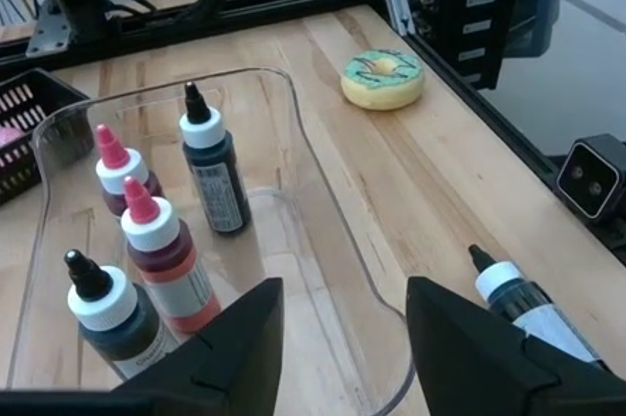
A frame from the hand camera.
Which is further off, the white cap at x=102, y=313 or the dark bottle at x=516, y=296? Use a full sentence.
Of the white cap at x=102, y=313 and the dark bottle at x=516, y=296, the one with the larger depth is the dark bottle.
Determine whether the donut at x=383, y=77 is narrower than 5 centimeters. True or false?
False
Work out how far the white cap at x=102, y=313 is from the dark bottle at x=516, y=296. Give it in centimetres. Use a full sentence.
Going straight from the white cap at x=102, y=313 to the dark bottle at x=516, y=296 covers 22.1 centimeters.
